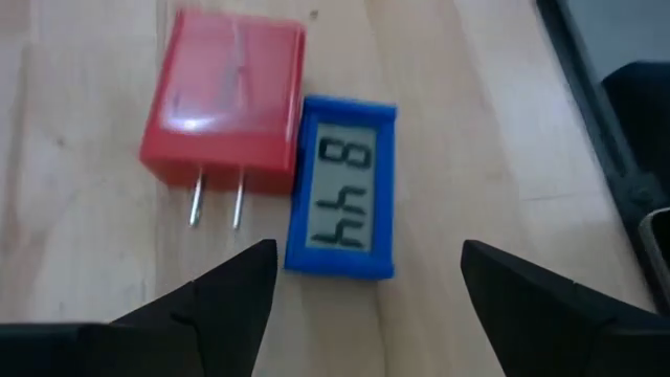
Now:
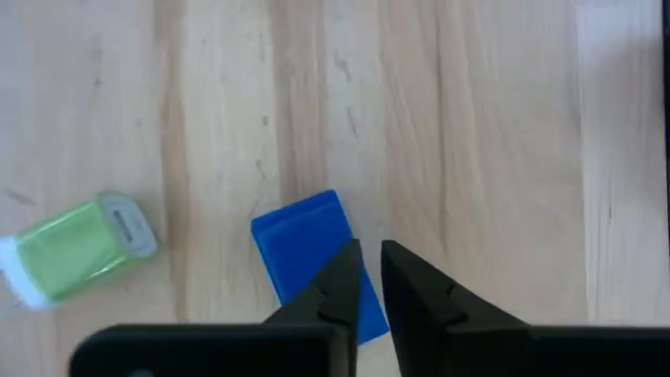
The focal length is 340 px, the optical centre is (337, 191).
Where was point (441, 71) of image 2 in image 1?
[378, 302]
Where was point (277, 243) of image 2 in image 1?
moved
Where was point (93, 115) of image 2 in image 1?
out of view
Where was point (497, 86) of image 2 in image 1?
[452, 310]
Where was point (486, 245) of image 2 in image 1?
out of view
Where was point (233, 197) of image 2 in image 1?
out of view
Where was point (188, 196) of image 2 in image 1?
out of view
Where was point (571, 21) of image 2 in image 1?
[520, 218]
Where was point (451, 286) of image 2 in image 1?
on the gripper
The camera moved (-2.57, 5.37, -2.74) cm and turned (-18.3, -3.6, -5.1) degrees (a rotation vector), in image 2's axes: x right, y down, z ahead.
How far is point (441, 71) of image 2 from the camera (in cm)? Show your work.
In image 1: (378, 302)
Lens distortion: small
With the camera's turn undone = (378, 302) rotated by (18.3, 3.6, 5.1) degrees = (392, 194)
Disparity in y = 194 - 71 = 123 px
Pixels from centre = 194 - 191 = 3 px
Depth = (focal length · move down - pixels from centre · move ahead) / disparity = (340 · 5.37 - 3 · (-2.74)) / 123 = (1825.8 - (-8.22)) / 123 = 1834.02 / 123 = 14.9 cm
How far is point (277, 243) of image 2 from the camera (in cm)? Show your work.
In image 1: it moved, so can't triangulate
Estimated depth ≈ 12.4 cm
